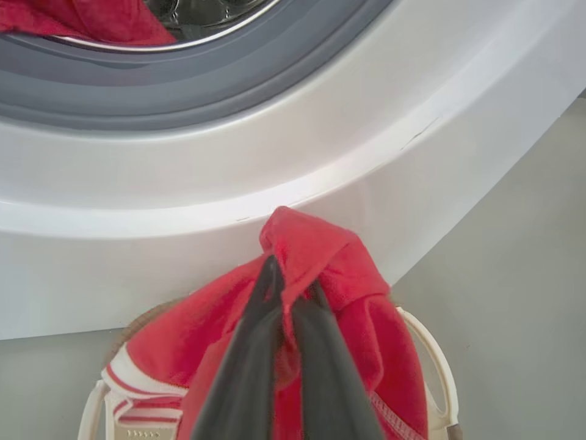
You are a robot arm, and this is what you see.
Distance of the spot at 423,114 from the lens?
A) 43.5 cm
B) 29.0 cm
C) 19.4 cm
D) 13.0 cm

C) 19.4 cm

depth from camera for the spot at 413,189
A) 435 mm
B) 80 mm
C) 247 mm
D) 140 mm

C) 247 mm

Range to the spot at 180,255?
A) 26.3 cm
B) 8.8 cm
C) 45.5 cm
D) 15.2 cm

A) 26.3 cm

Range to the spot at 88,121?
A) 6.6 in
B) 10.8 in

A) 6.6 in

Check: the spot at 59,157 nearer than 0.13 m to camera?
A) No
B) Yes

A) No

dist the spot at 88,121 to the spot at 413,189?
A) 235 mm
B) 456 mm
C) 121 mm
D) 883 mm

A) 235 mm

